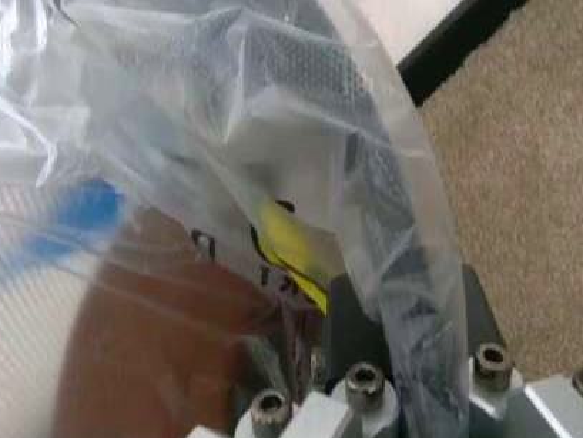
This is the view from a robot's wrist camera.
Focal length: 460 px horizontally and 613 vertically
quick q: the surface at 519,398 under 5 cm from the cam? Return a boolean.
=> False
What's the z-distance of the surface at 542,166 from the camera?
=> Approximately 40.3 cm
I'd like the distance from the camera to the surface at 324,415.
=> Approximately 7.7 cm
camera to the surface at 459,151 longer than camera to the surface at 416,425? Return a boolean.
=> True
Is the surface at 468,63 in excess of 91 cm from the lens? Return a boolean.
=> False
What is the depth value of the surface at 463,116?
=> Approximately 47.3 cm
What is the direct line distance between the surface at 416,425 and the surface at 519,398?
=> Approximately 2.1 cm
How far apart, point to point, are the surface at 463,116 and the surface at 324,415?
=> Approximately 44.6 cm
